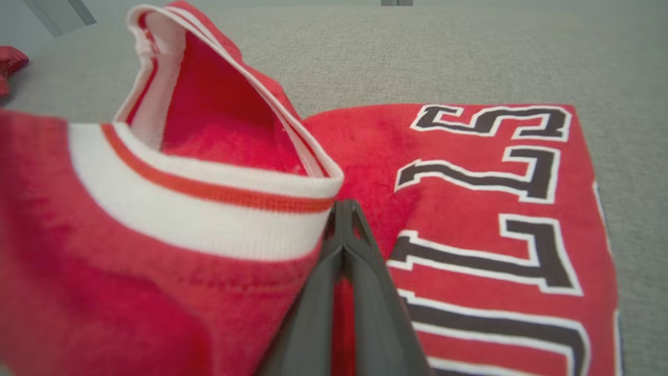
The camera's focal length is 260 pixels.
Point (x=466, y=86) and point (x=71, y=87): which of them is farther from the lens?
point (x=71, y=87)

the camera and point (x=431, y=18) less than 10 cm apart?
no

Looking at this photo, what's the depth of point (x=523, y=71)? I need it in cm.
18

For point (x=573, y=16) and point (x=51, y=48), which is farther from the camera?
point (x=51, y=48)

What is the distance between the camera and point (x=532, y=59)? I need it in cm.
19

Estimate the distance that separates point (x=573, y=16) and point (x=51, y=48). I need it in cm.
69

